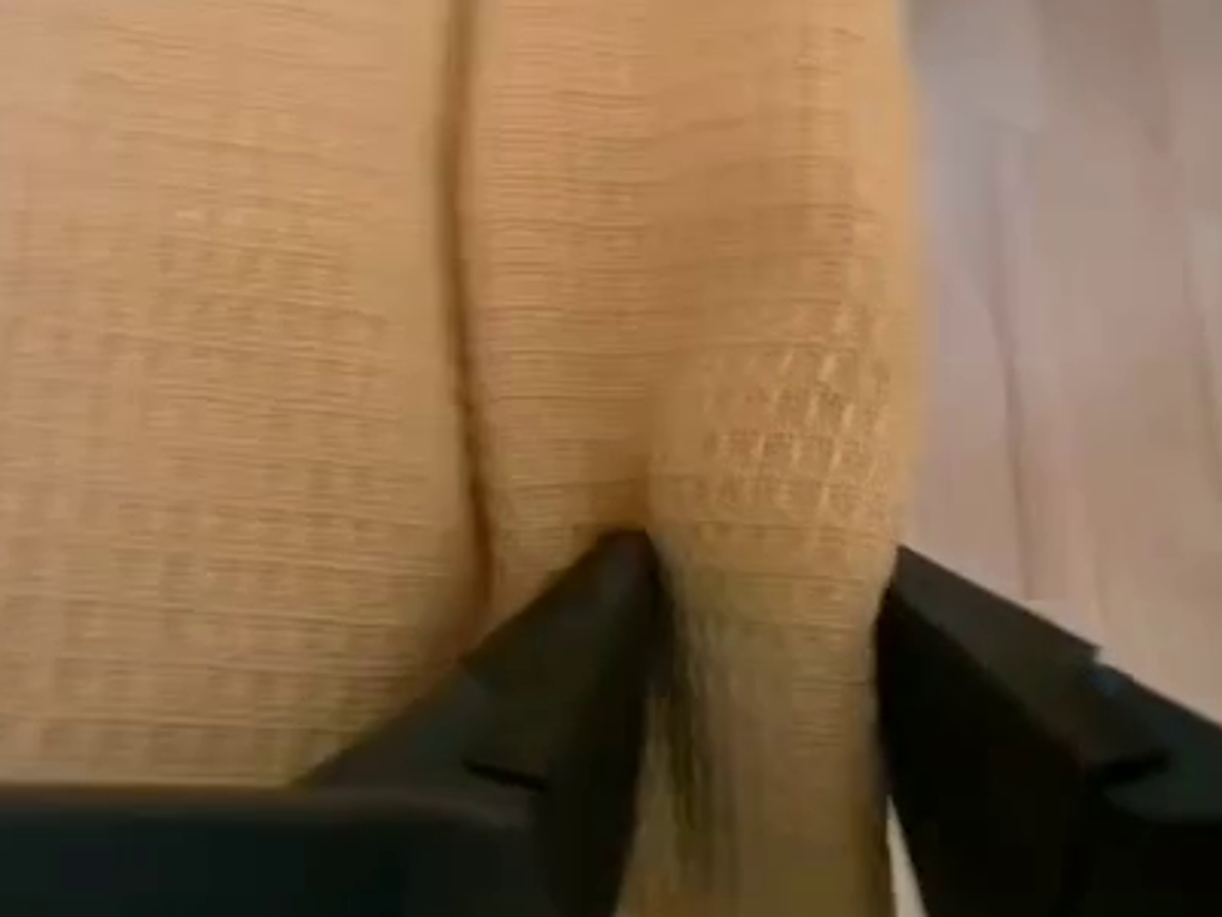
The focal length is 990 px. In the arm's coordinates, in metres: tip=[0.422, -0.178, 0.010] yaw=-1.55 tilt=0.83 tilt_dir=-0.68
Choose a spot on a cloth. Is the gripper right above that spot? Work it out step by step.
Cloth: pixel (291, 217)
Going straight down, the gripper lands at: (654, 609)
Gap right in the picture ~ -0.048 m
Gap up in the picture ~ 0.039 m
Picture right, in the arm's axes = (cos(yaw), sin(yaw)) = (cos(-1.55), sin(-1.55)) = (0.021, -1.000)
Picture up, in the arm's axes = (-sin(yaw), cos(yaw)) = (1.000, 0.021)
Move = gap right * picture right + gap up * picture up = -0.048 * (0.021, -1.000) + 0.039 * (1.000, 0.021) = (0.038, 0.049) m
Goal = tip + move = (0.422, -0.178) + (0.038, 0.049) = (0.460, -0.129) m
Length of the move = sqrt(0.038**2 + 0.049**2) = 0.062 m
Lined up (within 0.02 m)? 0.062 >= 0.02, so no
